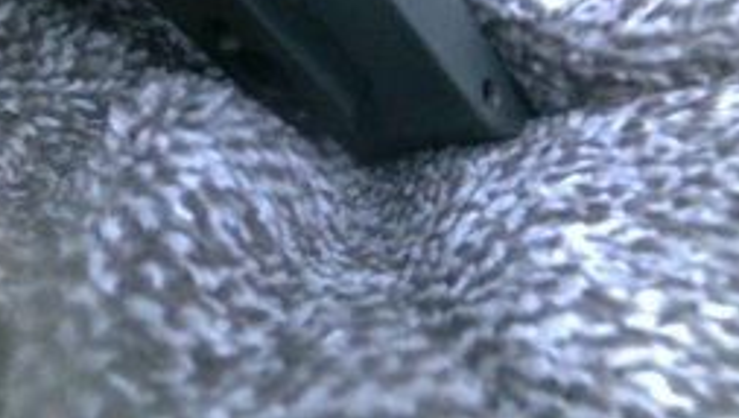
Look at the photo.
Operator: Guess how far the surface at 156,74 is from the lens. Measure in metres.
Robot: 0.062 metres or so.
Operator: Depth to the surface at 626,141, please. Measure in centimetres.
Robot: 6.4 centimetres from the camera.
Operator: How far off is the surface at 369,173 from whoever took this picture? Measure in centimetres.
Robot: Somewhere near 6.5 centimetres.
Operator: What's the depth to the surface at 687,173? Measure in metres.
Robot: Maybe 0.060 metres.
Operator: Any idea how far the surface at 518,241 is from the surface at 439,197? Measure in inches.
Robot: It's about 0.3 inches.
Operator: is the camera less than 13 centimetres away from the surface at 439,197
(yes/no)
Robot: Yes
